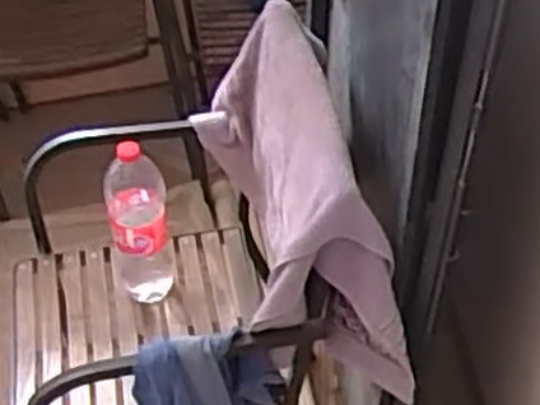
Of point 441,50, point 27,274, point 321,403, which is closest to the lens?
point 441,50

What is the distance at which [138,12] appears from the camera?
2212mm

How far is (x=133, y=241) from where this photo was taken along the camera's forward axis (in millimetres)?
1382

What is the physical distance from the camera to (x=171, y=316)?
5.013ft

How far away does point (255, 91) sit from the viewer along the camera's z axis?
4.619ft

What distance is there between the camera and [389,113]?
1.274 m

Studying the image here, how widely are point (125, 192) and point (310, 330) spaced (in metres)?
0.385

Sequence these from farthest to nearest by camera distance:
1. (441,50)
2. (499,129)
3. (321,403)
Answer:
(321,403) → (499,129) → (441,50)

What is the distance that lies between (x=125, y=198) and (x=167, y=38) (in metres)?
0.892

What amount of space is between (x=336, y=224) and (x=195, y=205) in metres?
1.234

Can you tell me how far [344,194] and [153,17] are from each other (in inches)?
49.20

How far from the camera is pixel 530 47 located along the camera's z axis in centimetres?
102.8

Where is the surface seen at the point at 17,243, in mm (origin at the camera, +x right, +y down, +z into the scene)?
(-604, 101, 2244)

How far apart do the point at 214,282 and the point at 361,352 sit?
0.386m

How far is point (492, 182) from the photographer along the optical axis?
115.2cm

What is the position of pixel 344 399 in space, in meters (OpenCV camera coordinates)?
(0.156, 0.413, 1.914)

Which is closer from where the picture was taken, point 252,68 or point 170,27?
point 252,68

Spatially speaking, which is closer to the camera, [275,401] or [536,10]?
[536,10]

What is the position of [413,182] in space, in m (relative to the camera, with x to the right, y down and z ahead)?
(0.163, -0.022, 1.045)

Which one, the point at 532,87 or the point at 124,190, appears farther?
the point at 124,190

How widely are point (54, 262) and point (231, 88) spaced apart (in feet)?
1.394

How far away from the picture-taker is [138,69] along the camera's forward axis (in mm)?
2505

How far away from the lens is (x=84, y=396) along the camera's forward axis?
4.340 ft
